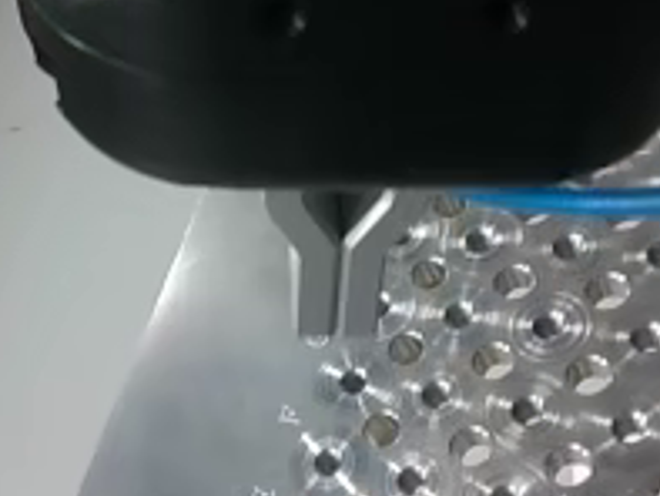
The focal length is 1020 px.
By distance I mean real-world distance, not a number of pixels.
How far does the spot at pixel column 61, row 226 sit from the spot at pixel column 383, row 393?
About 43.9 inches, straight-line.
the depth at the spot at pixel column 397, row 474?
8.6 inches.
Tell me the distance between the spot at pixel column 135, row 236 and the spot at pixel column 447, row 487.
They're about 41.5 inches apart.
